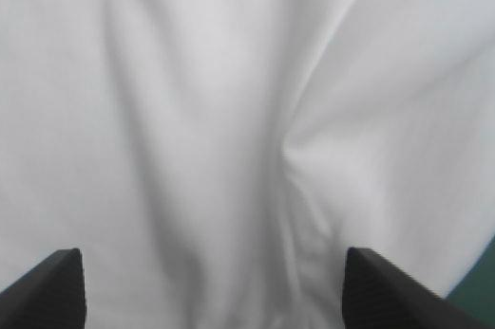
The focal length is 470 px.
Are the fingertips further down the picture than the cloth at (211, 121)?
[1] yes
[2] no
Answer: 1
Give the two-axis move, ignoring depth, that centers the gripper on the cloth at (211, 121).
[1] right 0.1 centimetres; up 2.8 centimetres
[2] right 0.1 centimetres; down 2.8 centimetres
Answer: 1
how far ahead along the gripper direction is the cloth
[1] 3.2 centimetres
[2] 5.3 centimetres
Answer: 2
